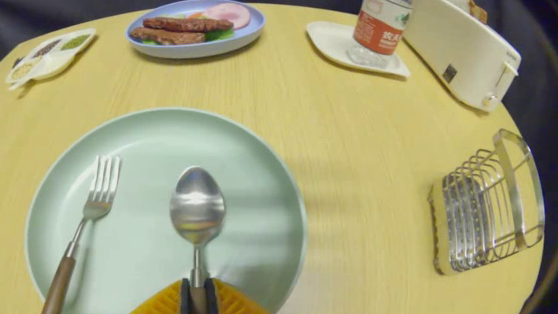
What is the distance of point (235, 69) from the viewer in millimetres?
294

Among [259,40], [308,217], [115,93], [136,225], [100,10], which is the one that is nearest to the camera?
[136,225]

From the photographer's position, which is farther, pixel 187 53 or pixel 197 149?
pixel 187 53

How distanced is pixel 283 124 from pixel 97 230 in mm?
198

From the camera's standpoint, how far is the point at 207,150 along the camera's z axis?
0.20 m

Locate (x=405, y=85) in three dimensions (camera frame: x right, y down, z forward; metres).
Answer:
(0.207, -0.126, 0.342)

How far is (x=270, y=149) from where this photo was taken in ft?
0.63

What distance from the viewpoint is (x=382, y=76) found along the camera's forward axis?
341mm

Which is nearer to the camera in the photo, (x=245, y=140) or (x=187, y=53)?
(x=245, y=140)

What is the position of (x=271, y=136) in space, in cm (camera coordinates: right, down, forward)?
(-0.6, -2.2, 23.6)

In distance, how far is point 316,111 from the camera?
267mm

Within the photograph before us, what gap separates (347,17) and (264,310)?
58.2 cm

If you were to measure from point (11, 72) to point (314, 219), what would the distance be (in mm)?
538

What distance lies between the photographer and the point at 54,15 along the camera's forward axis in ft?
1.23

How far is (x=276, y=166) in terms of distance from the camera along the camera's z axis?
0.19 meters

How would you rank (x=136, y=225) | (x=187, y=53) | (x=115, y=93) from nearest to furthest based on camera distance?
(x=136, y=225) → (x=115, y=93) → (x=187, y=53)

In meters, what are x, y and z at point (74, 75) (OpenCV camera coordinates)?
(-0.282, -0.149, 0.261)

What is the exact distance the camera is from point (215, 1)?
0.37 m

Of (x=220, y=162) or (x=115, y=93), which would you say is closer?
(x=220, y=162)

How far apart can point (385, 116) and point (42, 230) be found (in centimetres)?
37.2

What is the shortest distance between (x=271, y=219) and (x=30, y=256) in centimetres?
19.1

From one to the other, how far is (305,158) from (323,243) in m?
0.09

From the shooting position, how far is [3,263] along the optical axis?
0.333ft
